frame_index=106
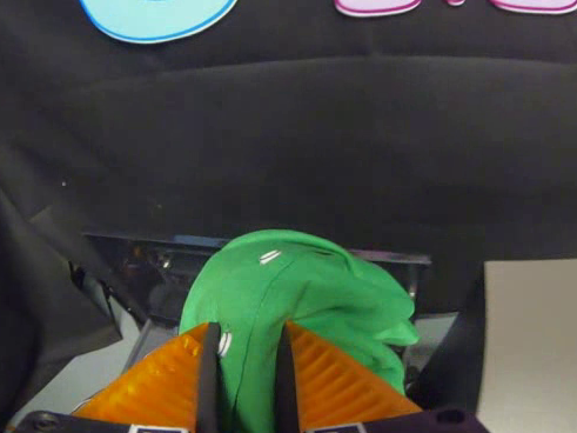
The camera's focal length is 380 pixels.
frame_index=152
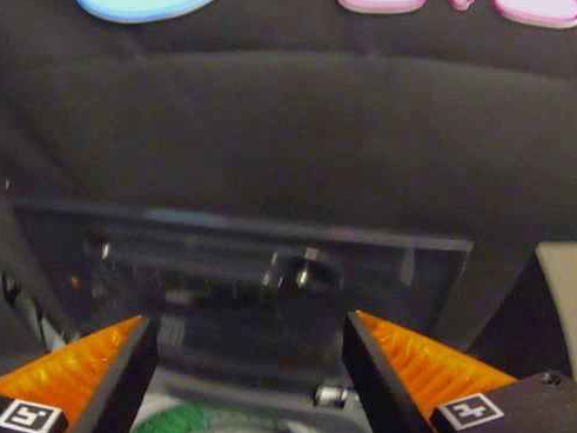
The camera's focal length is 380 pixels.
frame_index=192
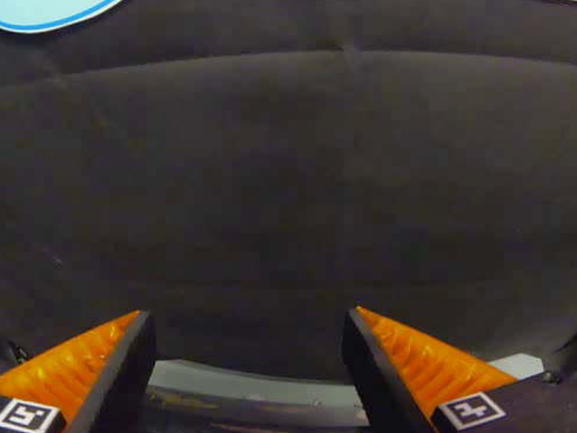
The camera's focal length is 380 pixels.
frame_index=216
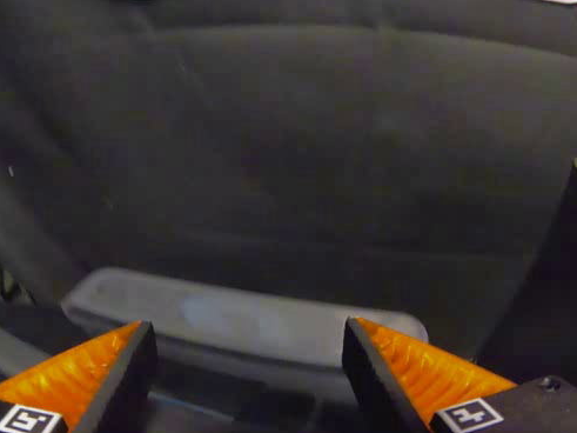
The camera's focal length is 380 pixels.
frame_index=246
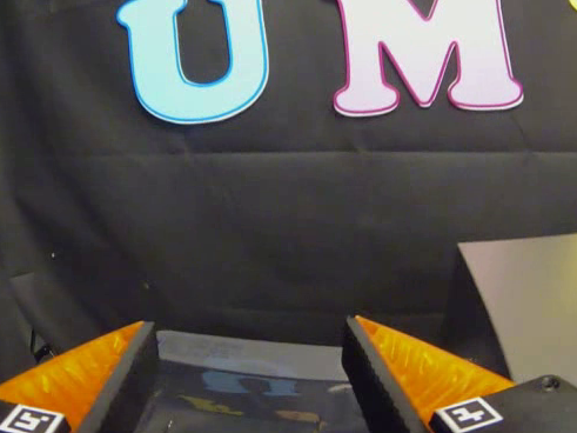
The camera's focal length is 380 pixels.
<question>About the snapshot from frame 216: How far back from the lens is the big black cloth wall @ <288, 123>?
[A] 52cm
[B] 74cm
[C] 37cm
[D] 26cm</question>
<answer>A</answer>
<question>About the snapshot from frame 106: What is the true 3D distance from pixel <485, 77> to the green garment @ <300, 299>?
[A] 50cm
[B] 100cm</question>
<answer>A</answer>
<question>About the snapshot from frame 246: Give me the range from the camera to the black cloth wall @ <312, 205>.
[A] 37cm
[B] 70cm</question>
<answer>B</answer>
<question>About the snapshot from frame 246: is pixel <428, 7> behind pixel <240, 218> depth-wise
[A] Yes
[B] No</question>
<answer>B</answer>
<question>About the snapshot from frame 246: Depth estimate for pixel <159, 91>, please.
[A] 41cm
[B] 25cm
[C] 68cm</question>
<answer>C</answer>
